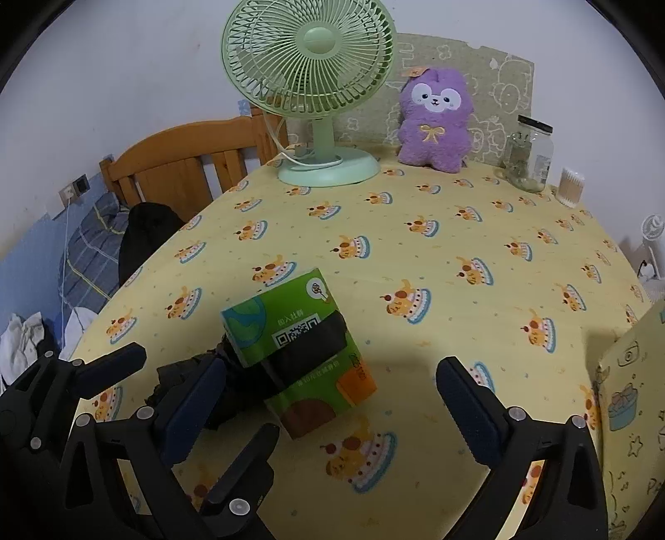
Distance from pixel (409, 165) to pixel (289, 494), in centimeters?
48.6 centimeters
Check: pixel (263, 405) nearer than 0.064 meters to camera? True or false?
False
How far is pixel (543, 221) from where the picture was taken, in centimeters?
26.9 centimeters
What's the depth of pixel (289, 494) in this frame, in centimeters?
9.8 centimeters
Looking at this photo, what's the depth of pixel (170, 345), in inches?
6.7 inches
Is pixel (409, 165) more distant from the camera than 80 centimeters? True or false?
False
